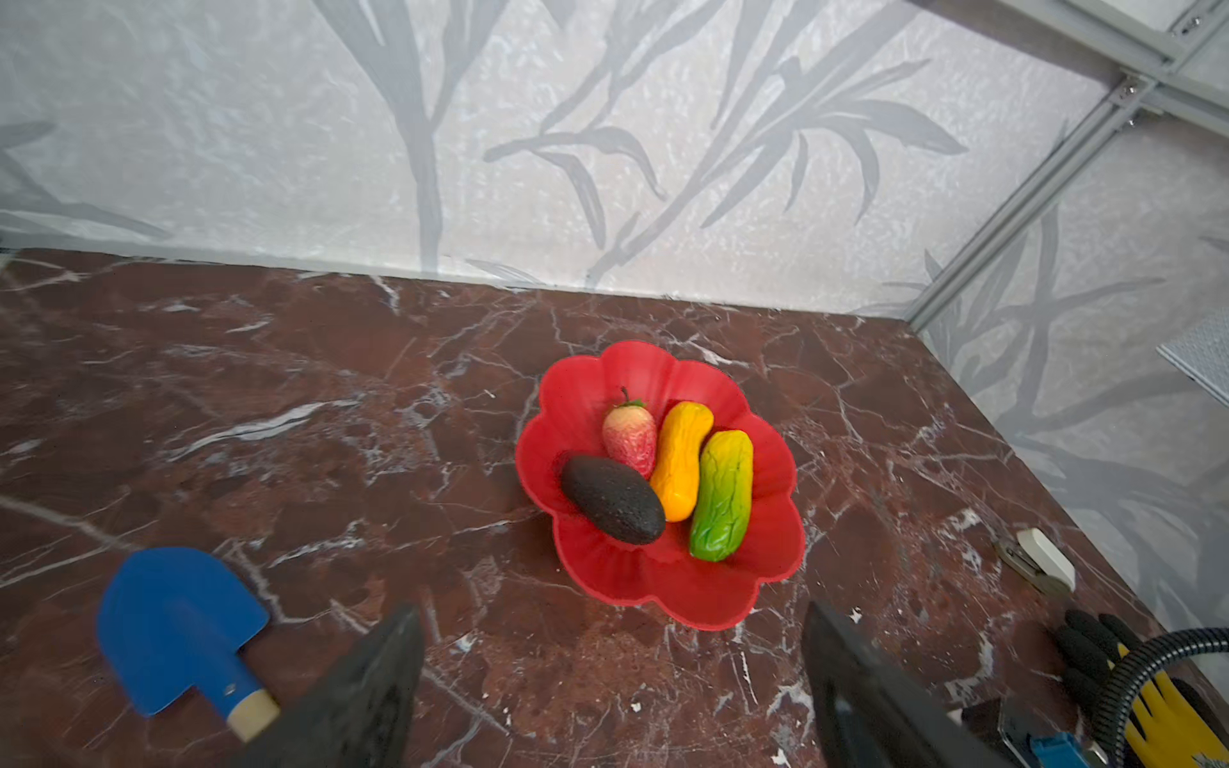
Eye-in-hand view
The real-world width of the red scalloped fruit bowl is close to 24.4 centimeters.
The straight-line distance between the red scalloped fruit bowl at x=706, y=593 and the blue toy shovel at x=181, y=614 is 33.9 centimeters.
